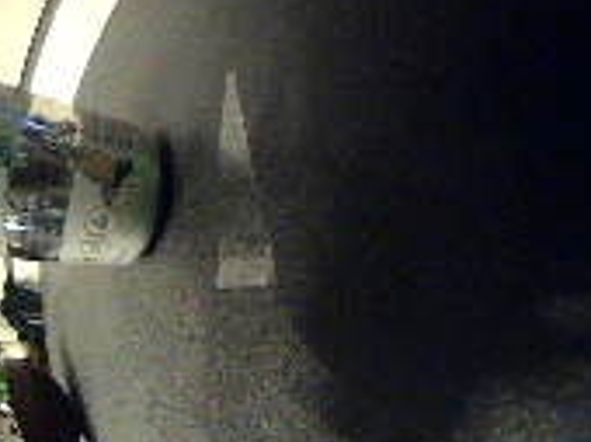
how much behind pixel [265, 1] is pixel [119, 283]
(Unit: inches) Round it. Just the number. 2
how much behind pixel [425, 301] is pixel [123, 259]
(Unit: inches) Round it. Just the number. 2
What depth does the camera see pixel [140, 308] at? (Unit: inches) Round it. Just the number. 4
Can you tell how far pixel [182, 172] is from the camera? (Unit: inches) Round it. Just the number. 4
What's the z-distance of pixel [262, 81] from the camera? (Unit: inches) Round it. Just the number. 3
